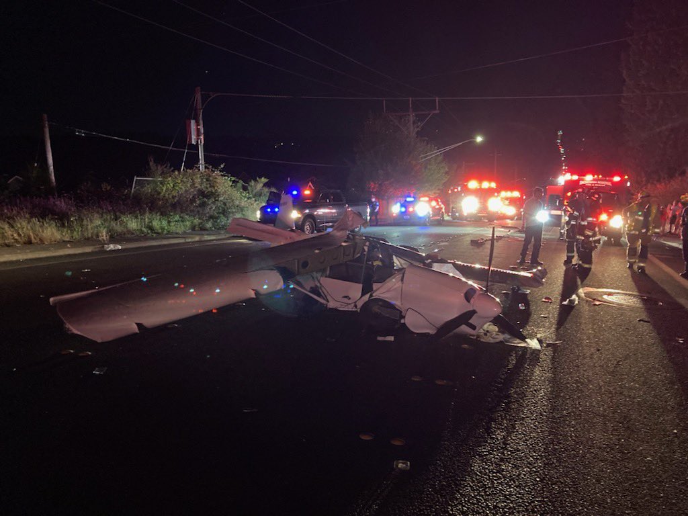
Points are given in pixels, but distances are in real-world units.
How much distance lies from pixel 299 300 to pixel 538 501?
4710mm

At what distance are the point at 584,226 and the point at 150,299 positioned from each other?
426 inches

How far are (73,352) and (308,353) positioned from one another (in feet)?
7.72

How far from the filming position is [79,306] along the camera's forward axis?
4.24 meters

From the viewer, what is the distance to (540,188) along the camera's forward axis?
11805 mm

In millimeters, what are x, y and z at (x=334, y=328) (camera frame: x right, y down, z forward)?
(-119, 855, 5938)

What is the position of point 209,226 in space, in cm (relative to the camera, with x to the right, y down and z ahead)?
(-626, -149, 2275)

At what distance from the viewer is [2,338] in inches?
208

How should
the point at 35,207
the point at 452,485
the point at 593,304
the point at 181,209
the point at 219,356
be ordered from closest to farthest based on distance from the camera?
the point at 452,485
the point at 219,356
the point at 593,304
the point at 35,207
the point at 181,209

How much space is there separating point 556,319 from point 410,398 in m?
3.55

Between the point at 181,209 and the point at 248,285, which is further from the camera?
the point at 181,209

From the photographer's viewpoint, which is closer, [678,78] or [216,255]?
[216,255]

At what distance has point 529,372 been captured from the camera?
4.56m

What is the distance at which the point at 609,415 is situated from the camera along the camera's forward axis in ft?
12.1

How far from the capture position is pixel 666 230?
971 inches

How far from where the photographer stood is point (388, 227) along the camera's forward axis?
26.2m

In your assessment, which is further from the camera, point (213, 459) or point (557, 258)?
point (557, 258)

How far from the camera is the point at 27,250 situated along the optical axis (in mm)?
12523

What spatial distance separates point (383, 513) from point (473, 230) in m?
22.1

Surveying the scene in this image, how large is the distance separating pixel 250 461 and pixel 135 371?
1.97 metres

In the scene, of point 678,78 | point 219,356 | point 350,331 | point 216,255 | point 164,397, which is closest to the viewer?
point 164,397

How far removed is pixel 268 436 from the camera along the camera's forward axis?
3.29m

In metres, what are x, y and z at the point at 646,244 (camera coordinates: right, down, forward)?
(7.26, -0.31, 11.72)
